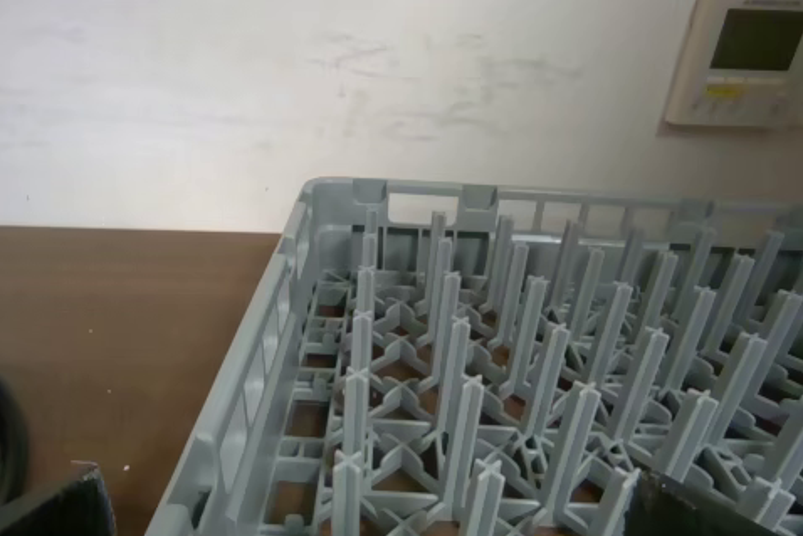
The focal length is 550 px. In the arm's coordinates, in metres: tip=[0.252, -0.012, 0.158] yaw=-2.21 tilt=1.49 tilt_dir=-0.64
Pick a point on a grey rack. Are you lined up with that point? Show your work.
Grey rack: pixel (546, 341)
Where the gripper would land if lowered straight down: below the image
Offset right in the image ≈ 0.099 m
Offset up in the image ≈ 0.185 m
Image right, in the arm's axes = (cos(yaw), sin(yaw)) = (cos(-2.21), sin(-2.21)) = (-0.597, -0.803)
Image up, in the arm's axes = (-sin(yaw), cos(yaw)) = (0.803, -0.597)
Move = offset right * image right + offset up * image up = 0.099 * (-0.597, -0.803) + 0.185 * (0.803, -0.597) = (0.089, -0.190) m
Goal = tip + move = (0.252, -0.012) + (0.089, -0.190) = (0.341, -0.202) m
Distance to move = sqrt(0.089^2 + (-0.190)^2) = 0.210 m
Lined up (within 0.02 m)? 0.210 >= 0.02, so no
